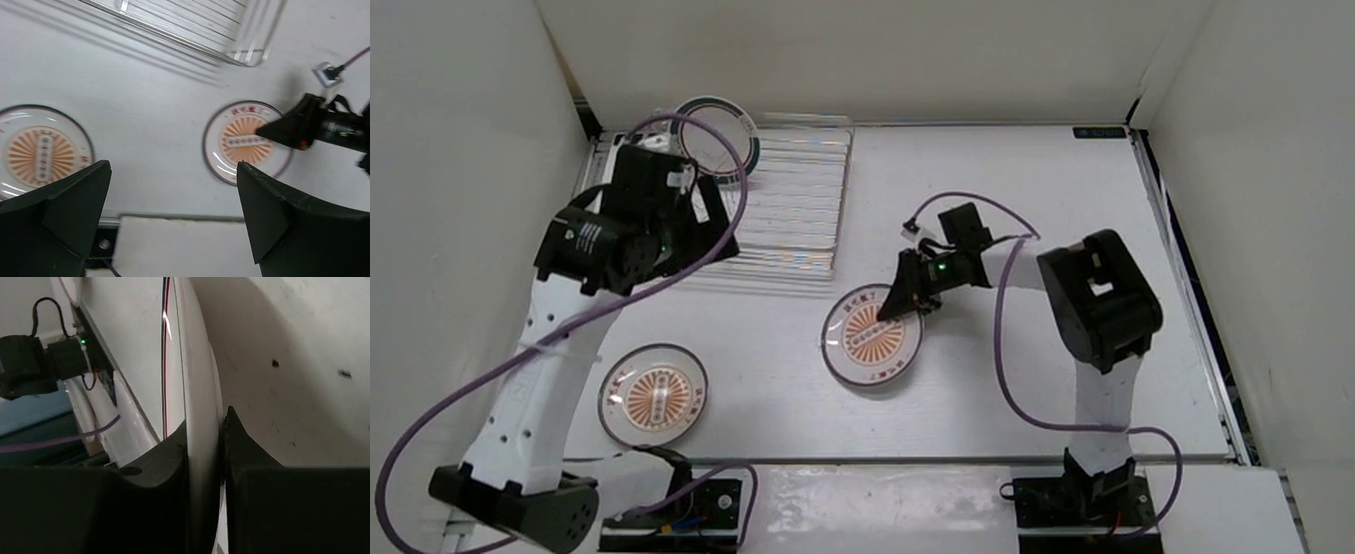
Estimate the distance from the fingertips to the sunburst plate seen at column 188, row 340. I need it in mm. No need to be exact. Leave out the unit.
49
